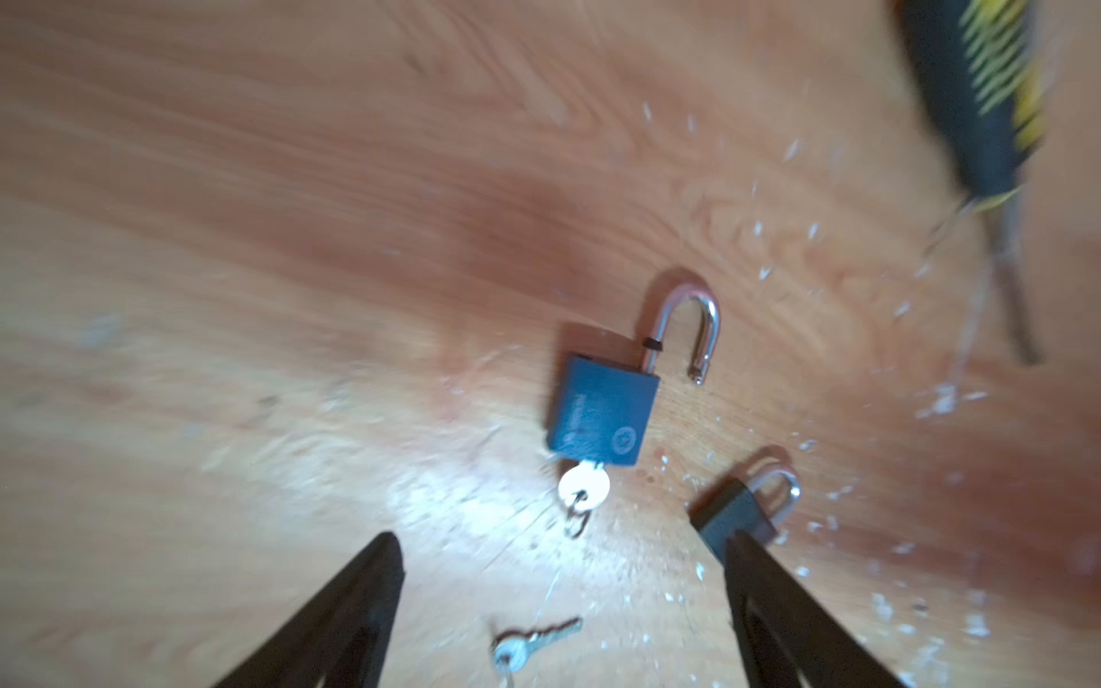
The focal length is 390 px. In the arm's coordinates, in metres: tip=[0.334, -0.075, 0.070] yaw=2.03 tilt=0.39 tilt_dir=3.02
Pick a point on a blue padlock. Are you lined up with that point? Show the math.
Blue padlock: at (602, 409)
Where the gripper would land: (521, 446)
Error right in the picture: about 0.029 m
Error up in the picture: about 0.017 m
Picture right, in the arm's axes = (cos(yaw), sin(yaw)) = (cos(2.03), sin(2.03)) = (-0.443, 0.896)
Picture up, in the arm's axes = (-sin(yaw), cos(yaw)) = (-0.896, -0.443)
Move = error right * picture right + error up * picture up = 0.029 * (-0.443, 0.896) + 0.017 * (-0.896, -0.443) = (-0.028, 0.018) m
Goal = tip + move = (0.334, -0.075) + (-0.028, 0.018) = (0.306, -0.057) m
Distance to move = sqrt((-0.028)^2 + 0.018^2) = 0.033 m
Lined up (within 0.02 m)? 0.033 >= 0.02, so no
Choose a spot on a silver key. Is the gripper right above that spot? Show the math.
Silver key: at (514, 646)
Where the gripper would land: (521, 446)
Error right in the picture: about -0.004 m
Error up in the picture: about -0.084 m
Picture right, in the arm's axes = (cos(yaw), sin(yaw)) = (cos(2.03), sin(2.03)) = (-0.443, 0.896)
Picture up, in the arm's axes = (-sin(yaw), cos(yaw)) = (-0.896, -0.443)
Move = error right * picture right + error up * picture up = -0.004 * (-0.443, 0.896) + (-0.084) * (-0.896, -0.443) = (0.077, 0.034) m
Goal = tip + move = (0.334, -0.075) + (0.077, 0.034) = (0.411, -0.041) m
Distance to move = sqrt(0.077^2 + 0.034^2) = 0.084 m
Lined up (within 0.02 m)? 0.084 >= 0.02, so no
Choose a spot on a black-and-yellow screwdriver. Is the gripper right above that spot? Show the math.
Black-and-yellow screwdriver: at (969, 39)
Where the gripper would land: (521, 446)
Error right in the picture: about 0.163 m
Error up in the picture: about 0.143 m
Picture right, in the arm's axes = (cos(yaw), sin(yaw)) = (cos(2.03), sin(2.03)) = (-0.443, 0.896)
Picture up, in the arm's axes = (-sin(yaw), cos(yaw)) = (-0.896, -0.443)
Move = error right * picture right + error up * picture up = 0.163 * (-0.443, 0.896) + 0.143 * (-0.896, -0.443) = (-0.200, 0.083) m
Goal = tip + move = (0.334, -0.075) + (-0.200, 0.083) = (0.134, 0.008) m
Distance to move = sqrt((-0.200)^2 + 0.083^2) = 0.217 m
Lined up (within 0.02 m)? 0.217 >= 0.02, so no
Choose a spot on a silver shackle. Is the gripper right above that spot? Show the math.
Silver shackle: at (694, 290)
Where the gripper would land: (521, 446)
Error right in the picture: about 0.070 m
Error up in the picture: about 0.057 m
Picture right, in the arm's axes = (cos(yaw), sin(yaw)) = (cos(2.03), sin(2.03)) = (-0.443, 0.896)
Picture up, in the arm's axes = (-sin(yaw), cos(yaw)) = (-0.896, -0.443)
Move = error right * picture right + error up * picture up = 0.070 * (-0.443, 0.896) + 0.057 * (-0.896, -0.443) = (-0.082, 0.037) m
Goal = tip + move = (0.334, -0.075) + (-0.082, 0.037) = (0.252, -0.038) m
Distance to move = sqrt((-0.082)^2 + 0.037^2) = 0.090 m
Lined up (within 0.02 m)? 0.090 >= 0.02, so no
